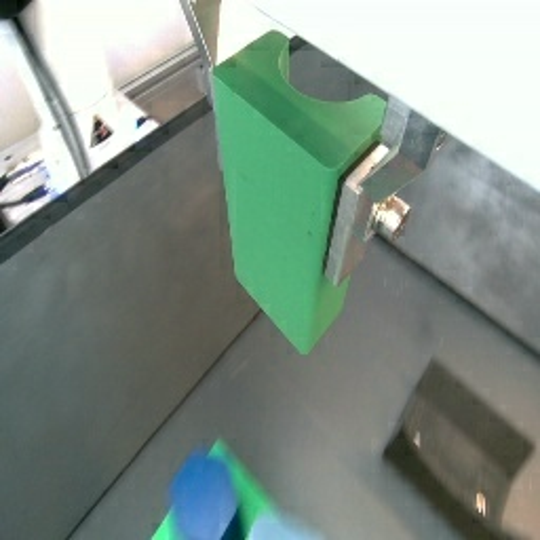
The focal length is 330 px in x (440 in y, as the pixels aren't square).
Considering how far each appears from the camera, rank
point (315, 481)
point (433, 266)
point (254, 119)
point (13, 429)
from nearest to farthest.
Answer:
1. point (254, 119)
2. point (13, 429)
3. point (315, 481)
4. point (433, 266)

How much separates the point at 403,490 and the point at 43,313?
409 mm

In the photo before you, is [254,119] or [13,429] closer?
[254,119]

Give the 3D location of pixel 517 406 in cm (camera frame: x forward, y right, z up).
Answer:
(41.0, 31.8, -12.6)

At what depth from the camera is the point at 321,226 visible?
0.128 meters

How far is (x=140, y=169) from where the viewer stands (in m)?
0.381

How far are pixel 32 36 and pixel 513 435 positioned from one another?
25.52 inches

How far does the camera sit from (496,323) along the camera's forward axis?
1.511 feet

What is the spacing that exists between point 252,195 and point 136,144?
31.7cm

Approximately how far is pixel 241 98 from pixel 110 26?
2.835ft

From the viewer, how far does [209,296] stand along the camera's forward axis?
1.405 feet

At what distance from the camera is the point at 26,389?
1.054 feet

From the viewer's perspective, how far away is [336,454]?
38.5 centimetres

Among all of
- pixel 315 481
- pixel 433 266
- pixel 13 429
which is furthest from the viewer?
pixel 433 266

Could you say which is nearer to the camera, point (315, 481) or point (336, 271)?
point (336, 271)

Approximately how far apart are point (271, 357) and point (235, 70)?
343 mm

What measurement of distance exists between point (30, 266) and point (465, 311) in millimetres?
547

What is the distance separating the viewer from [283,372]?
43.4 centimetres

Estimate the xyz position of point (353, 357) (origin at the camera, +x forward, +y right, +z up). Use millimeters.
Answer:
(443, 120, -86)

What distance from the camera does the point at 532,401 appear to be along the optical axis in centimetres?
41.3

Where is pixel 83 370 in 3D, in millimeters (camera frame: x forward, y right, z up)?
(349, -192, -78)

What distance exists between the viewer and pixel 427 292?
0.492 metres

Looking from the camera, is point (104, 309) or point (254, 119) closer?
point (254, 119)
